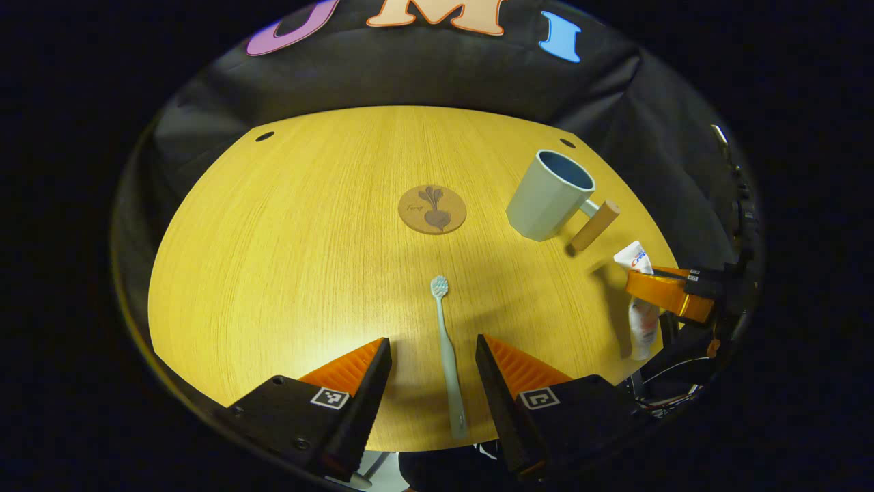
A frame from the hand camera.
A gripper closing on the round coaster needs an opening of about 7.9 centimetres.
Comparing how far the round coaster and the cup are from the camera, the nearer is the cup.
